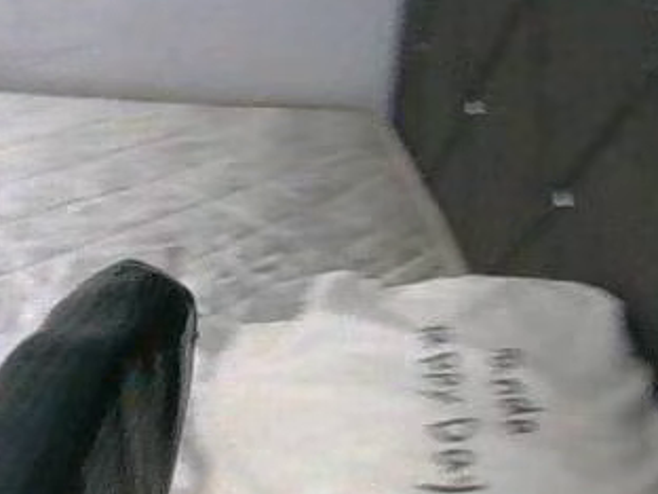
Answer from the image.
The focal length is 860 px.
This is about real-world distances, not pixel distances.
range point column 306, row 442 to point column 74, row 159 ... 75.1 centimeters
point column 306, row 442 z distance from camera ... 52.5 centimeters
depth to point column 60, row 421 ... 6.8 centimeters
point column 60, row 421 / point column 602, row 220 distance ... 65.1 centimeters
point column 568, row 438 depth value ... 48.3 centimeters
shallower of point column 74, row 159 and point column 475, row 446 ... point column 475, row 446
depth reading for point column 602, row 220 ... 67.2 centimeters
